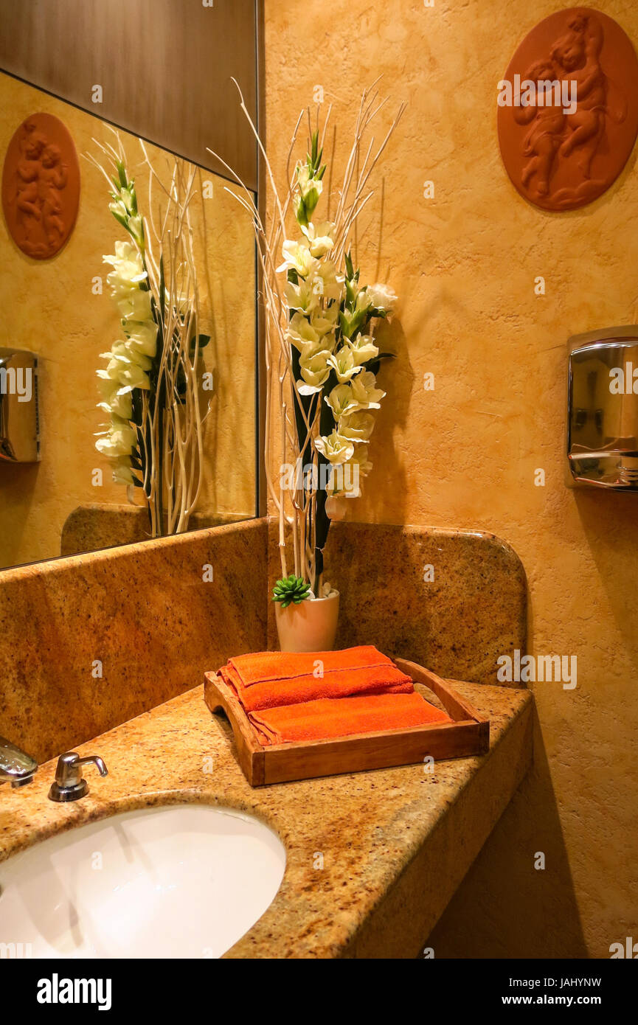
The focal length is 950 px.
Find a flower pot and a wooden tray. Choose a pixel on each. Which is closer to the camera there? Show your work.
Flower pot: at (307, 624), depth ~ 139.2 cm
Wooden tray: at (354, 744), depth ~ 112.3 cm
Depths: 112.3 < 139.2
Closer to the camera: wooden tray
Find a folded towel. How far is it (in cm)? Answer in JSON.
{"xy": [344, 717], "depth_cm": 116.9}
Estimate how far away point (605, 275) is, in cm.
127.7
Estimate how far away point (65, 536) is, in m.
1.202
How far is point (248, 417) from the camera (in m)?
1.544
